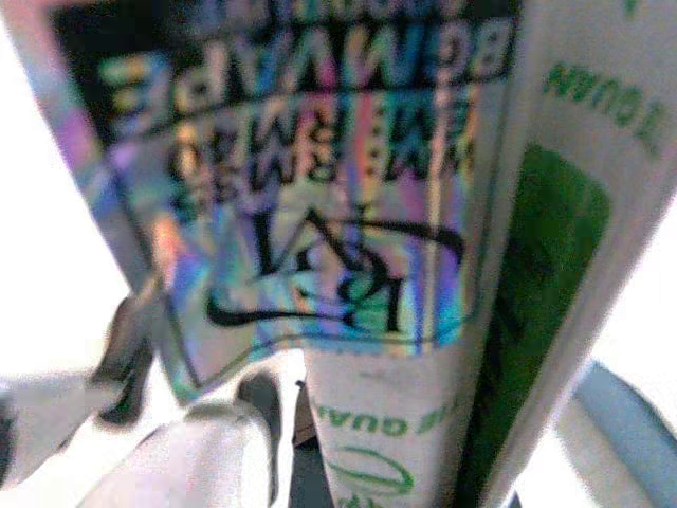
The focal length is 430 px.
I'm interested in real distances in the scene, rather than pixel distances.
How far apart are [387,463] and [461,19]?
6.9 centimetres

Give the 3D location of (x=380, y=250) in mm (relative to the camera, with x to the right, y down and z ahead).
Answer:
(6, 0, 62)

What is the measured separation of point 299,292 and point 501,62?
0.04 m

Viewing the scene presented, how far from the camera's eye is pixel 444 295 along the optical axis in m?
0.07

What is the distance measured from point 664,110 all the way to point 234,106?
0.05 metres

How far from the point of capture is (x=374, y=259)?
0.205 feet

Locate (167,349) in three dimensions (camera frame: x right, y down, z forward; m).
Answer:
(-0.027, 0.016, 0.066)

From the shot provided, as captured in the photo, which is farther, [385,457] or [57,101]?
[385,457]

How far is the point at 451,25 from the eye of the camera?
49mm

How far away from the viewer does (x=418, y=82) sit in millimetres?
52

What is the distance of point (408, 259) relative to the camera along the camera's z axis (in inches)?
2.47

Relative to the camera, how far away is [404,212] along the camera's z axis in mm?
59

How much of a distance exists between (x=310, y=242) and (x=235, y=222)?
0.01 metres

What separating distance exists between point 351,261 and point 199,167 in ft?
0.08

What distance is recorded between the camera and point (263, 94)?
0.172 feet

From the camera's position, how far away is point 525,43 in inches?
2.06

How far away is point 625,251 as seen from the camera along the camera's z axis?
59mm

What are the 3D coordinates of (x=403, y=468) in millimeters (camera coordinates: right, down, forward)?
(12, 39, 74)
